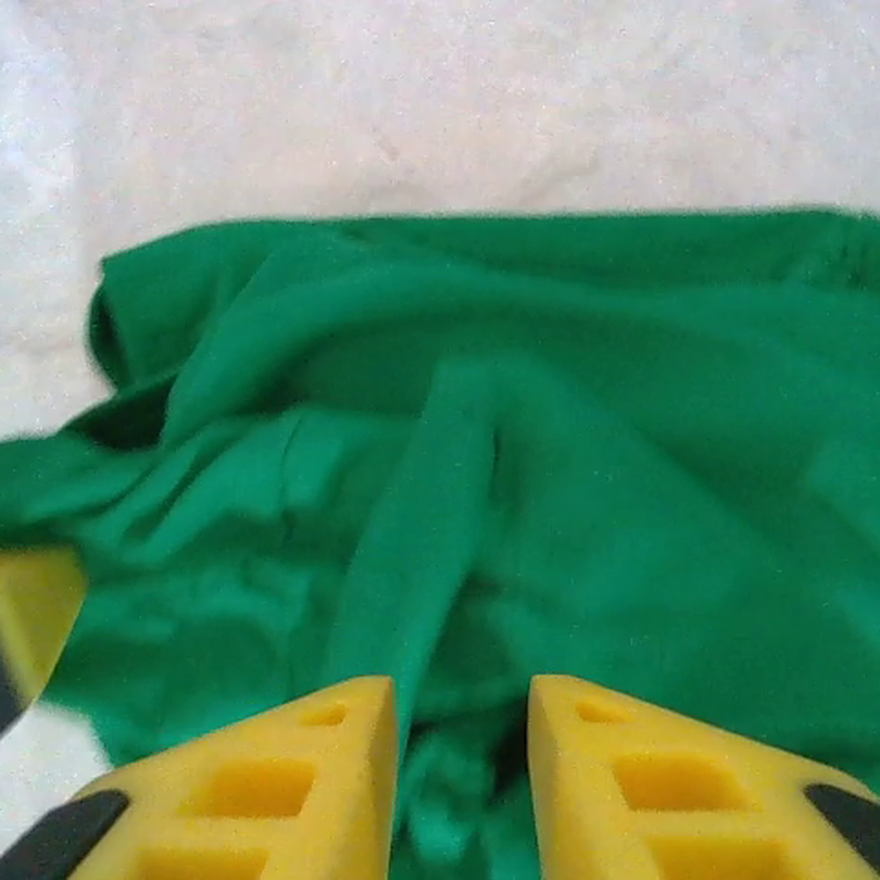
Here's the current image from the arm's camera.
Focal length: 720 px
My camera shows the t-shirt seen at x=605, y=459; should I move up or down in this frame to point straight at it?
up

How far do the fingertips need to slide left or right to match up with the t-shirt seen at x=605, y=459?
2.7cm right

